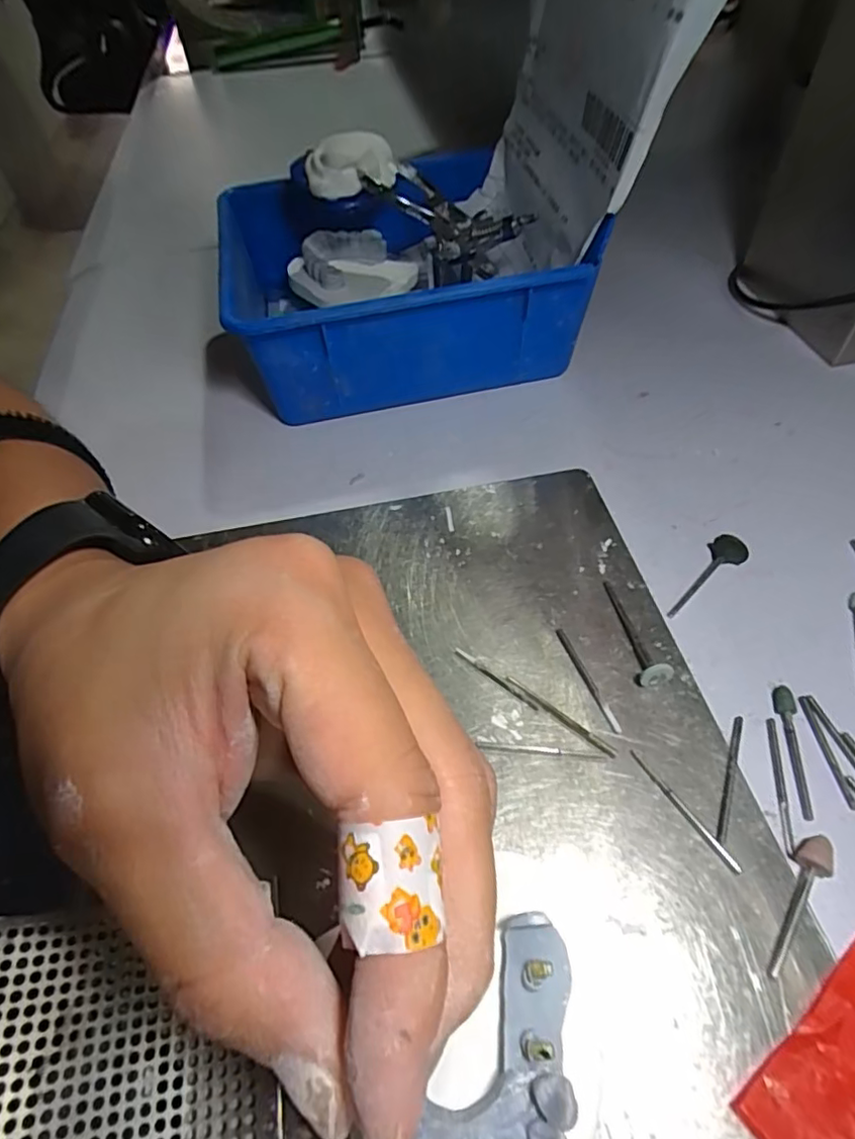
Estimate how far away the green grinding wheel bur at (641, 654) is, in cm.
21.7
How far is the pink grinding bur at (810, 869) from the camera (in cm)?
16.4
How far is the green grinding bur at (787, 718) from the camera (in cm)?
19.0
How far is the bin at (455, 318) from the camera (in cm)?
31.4
